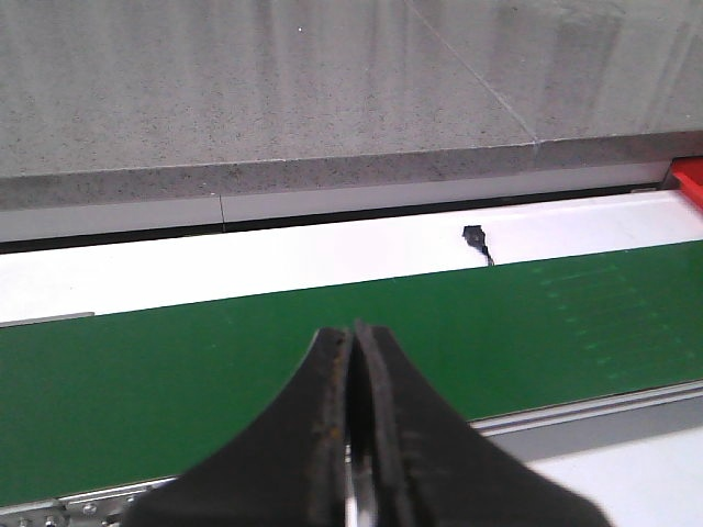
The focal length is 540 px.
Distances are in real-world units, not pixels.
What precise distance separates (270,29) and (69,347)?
0.681 m

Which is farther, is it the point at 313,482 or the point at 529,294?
the point at 529,294

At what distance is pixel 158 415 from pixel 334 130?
387mm

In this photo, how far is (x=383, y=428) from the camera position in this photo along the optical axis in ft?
0.258

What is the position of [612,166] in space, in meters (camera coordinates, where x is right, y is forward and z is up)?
(0.331, 0.691, 0.093)

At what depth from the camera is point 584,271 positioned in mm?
492

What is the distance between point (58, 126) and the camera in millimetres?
616

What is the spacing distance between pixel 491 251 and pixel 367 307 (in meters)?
0.235

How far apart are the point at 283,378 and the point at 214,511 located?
1.146 feet

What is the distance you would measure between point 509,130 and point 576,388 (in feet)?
1.171

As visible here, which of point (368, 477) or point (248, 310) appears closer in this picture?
point (368, 477)

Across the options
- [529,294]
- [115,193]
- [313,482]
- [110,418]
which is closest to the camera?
[313,482]

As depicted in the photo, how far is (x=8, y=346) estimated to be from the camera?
1.330 feet

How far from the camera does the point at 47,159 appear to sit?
22.07 inches

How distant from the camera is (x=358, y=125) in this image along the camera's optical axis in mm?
654

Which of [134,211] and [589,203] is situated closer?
[134,211]

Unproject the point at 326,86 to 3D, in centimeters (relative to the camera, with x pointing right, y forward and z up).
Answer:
(-3.5, 74.2, 21.0)

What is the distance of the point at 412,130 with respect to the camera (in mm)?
649

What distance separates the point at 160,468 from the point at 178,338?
104 millimetres

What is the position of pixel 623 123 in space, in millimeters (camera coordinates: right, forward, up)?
(340, 681, 145)

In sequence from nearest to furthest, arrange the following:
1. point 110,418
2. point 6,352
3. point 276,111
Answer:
point 110,418 → point 6,352 → point 276,111

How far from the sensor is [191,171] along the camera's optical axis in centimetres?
57.1

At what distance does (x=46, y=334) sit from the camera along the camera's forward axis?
41.6 centimetres
